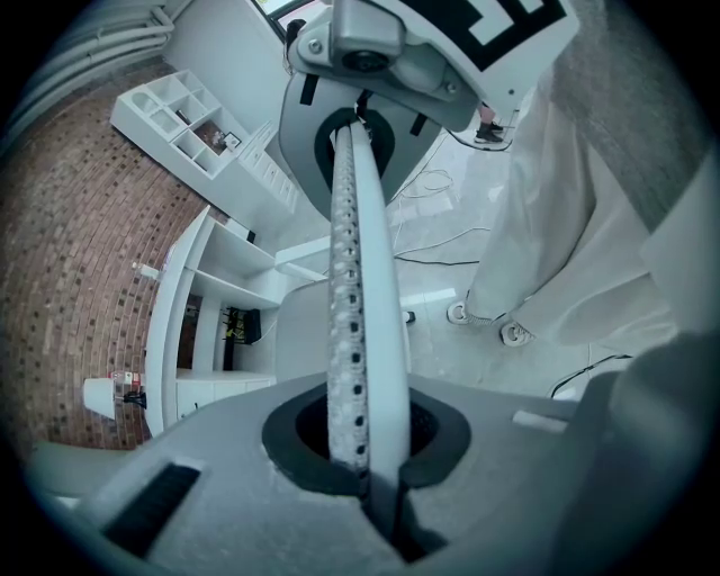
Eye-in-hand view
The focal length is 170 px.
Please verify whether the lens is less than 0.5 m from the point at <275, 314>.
No

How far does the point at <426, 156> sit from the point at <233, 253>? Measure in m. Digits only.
1.73

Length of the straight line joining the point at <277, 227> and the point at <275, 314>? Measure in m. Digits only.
0.93

